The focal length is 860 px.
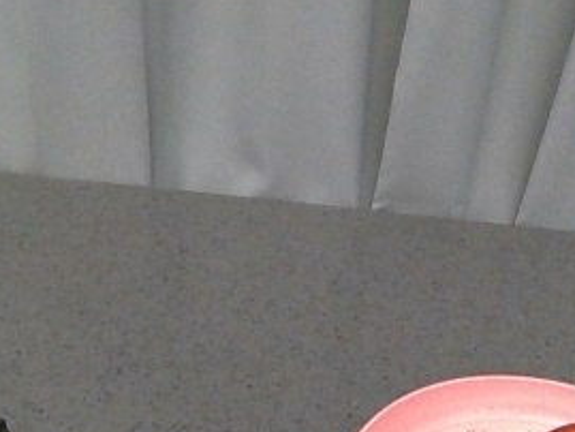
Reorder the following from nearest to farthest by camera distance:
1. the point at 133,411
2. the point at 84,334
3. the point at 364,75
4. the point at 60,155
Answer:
the point at 133,411
the point at 84,334
the point at 364,75
the point at 60,155

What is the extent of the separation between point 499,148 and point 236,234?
0.234 metres

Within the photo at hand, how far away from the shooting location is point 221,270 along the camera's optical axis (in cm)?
66.4

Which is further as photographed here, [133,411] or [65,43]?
[65,43]

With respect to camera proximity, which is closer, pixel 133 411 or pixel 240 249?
pixel 133 411

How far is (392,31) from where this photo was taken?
703mm

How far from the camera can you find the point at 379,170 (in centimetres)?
74.2

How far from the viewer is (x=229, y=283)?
64.6 cm

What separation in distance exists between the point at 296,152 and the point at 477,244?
17.4 centimetres

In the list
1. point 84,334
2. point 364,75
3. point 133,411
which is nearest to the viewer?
point 133,411

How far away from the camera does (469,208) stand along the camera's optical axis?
76.0 cm

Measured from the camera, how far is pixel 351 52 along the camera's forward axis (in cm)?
69.9

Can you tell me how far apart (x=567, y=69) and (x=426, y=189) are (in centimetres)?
15.2

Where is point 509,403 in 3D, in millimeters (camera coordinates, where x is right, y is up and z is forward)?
(136, -114, 512)

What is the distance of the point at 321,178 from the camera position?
0.757 meters

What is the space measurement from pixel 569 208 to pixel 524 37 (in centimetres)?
15.4

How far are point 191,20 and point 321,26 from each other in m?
0.107

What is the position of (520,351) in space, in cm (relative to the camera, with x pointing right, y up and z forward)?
(16.4, -9.5, 59.3)

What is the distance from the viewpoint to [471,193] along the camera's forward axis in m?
0.753

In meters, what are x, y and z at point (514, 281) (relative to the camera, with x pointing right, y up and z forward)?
(0.179, -0.052, 0.673)

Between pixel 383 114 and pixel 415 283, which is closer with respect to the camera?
pixel 415 283

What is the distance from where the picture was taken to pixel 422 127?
716 millimetres
